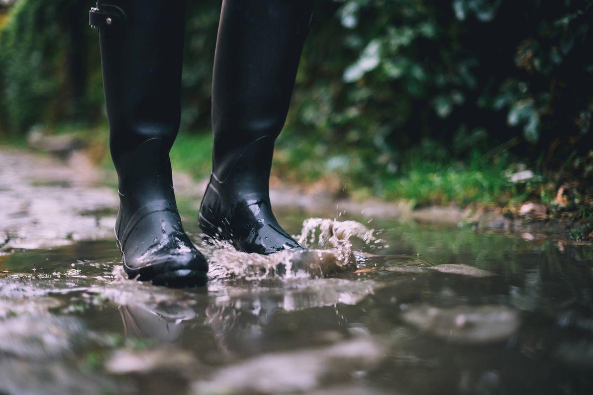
true width of the metal buckle at (106, 17)	3.2cm.
the submerged rock at (464, 322) maximum length	12.7cm.
nearest to cam (the metal buckle at (106, 17)|the submerged rock at (464, 322))	The submerged rock.
approx. length of the metal buckle at (106, 17)	5.2cm.
